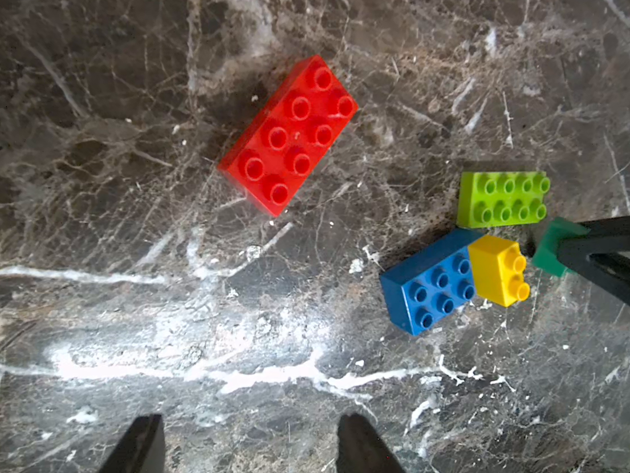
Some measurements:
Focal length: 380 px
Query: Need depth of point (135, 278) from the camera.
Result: about 165 millimetres
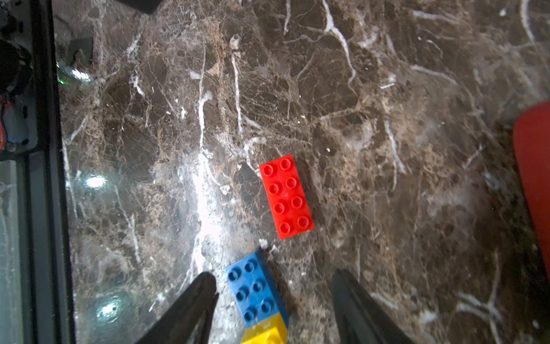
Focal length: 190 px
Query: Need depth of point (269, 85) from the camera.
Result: about 201 millimetres
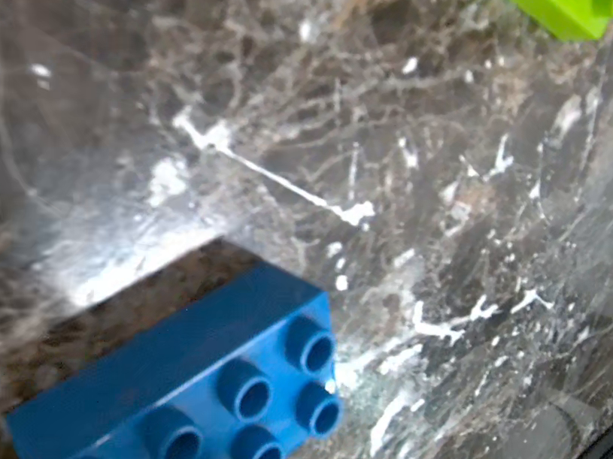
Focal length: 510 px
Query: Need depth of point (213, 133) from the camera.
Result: about 99 millimetres
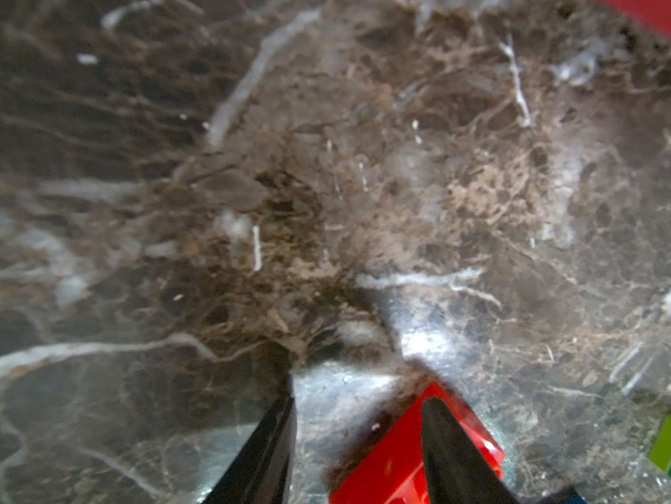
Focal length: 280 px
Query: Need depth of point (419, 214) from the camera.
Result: about 90 millimetres
